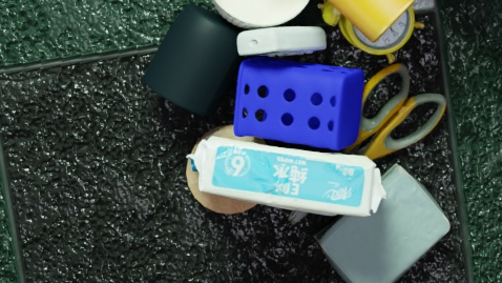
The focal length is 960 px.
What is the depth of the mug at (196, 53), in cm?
103.4
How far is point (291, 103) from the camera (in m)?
0.98
